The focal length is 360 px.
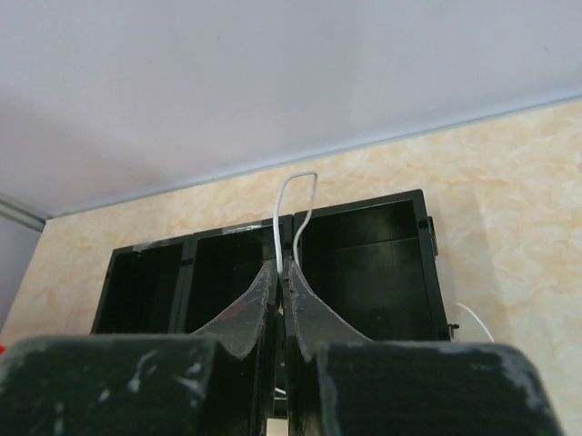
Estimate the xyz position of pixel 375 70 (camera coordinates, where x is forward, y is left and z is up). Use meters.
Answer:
(0.374, -0.089, 0.159)

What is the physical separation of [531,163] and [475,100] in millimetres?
97

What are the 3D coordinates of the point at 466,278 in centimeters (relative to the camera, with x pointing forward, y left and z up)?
(33.3, -16.5, -5.4)

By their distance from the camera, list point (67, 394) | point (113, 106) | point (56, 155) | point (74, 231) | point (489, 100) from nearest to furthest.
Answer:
1. point (67, 394)
2. point (489, 100)
3. point (113, 106)
4. point (56, 155)
5. point (74, 231)

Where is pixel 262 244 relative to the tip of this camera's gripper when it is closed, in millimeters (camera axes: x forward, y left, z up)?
(242, 28, -6)

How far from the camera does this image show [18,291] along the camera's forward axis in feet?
2.008

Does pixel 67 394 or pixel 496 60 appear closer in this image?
pixel 67 394

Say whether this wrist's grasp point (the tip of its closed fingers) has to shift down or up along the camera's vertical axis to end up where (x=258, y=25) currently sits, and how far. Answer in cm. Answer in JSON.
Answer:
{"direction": "up", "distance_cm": 20.7}

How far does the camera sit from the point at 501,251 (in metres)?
0.332

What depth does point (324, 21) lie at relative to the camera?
13.03 inches

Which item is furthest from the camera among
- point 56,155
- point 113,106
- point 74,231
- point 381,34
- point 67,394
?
point 74,231

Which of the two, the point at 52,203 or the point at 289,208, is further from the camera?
the point at 52,203

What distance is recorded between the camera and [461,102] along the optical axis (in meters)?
0.404

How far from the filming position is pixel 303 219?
0.342 m

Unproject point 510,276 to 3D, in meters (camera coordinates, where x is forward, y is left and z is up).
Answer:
(0.319, -0.198, -0.050)

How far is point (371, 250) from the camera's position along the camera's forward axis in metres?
0.381

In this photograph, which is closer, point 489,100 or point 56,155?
point 489,100

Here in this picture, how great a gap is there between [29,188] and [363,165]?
57.5cm

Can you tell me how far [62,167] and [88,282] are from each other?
0.187 m

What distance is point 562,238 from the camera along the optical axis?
31.6 centimetres

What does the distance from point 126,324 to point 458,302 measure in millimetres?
364

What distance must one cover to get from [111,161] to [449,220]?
0.477 meters

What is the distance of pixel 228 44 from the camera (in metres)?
0.359

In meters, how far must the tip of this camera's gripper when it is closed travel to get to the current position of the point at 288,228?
0.195

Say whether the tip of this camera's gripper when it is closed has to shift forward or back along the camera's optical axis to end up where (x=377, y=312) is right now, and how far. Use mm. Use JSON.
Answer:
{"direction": "forward", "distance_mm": 198}

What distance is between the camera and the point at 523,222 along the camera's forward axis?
336 mm

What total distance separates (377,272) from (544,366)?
0.508 ft
